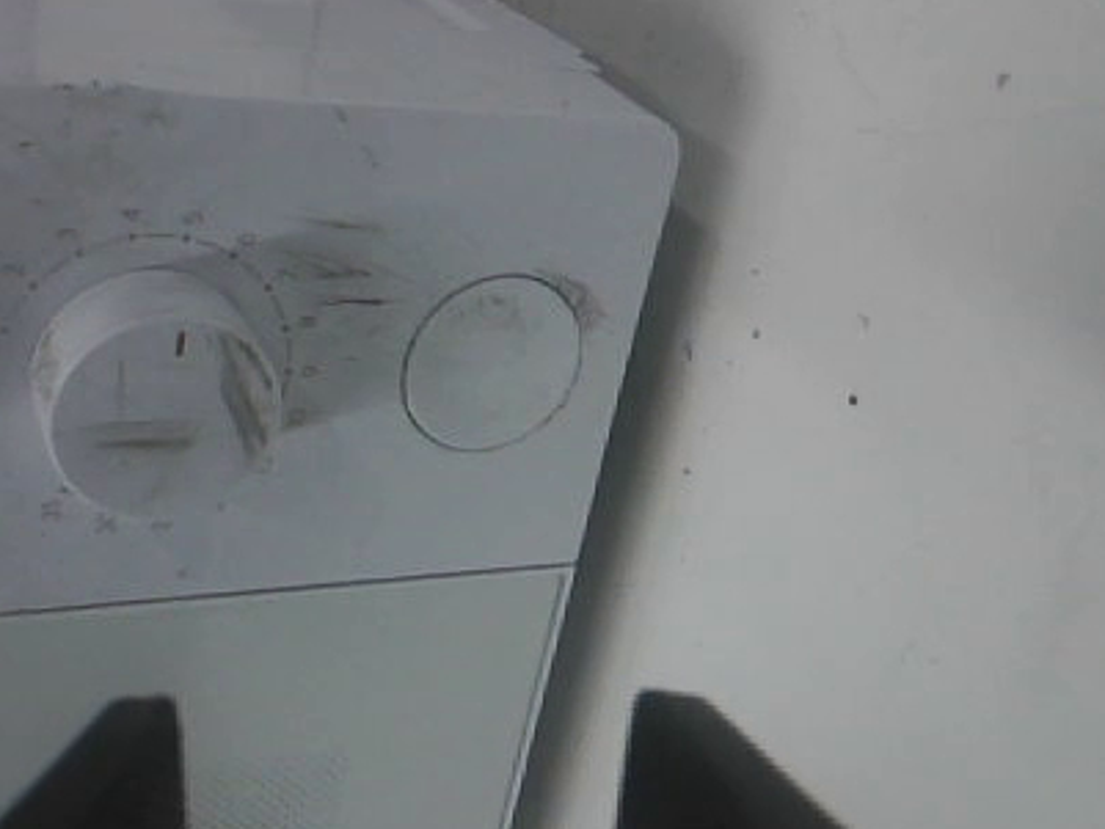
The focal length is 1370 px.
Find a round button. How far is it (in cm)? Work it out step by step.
Location: (494, 356)
Edges: (407, 407), (577, 322)
Size in pixels = √((577 - 407)² + (407 - 322)²) = 190 px
Real size ≈ 3.5 cm
Depth = focal length · real size / size in pixels = 1370 · 3.5 / 190 = 25.2 cm
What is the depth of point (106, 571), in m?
0.241
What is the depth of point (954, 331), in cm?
20.7
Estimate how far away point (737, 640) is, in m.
0.258
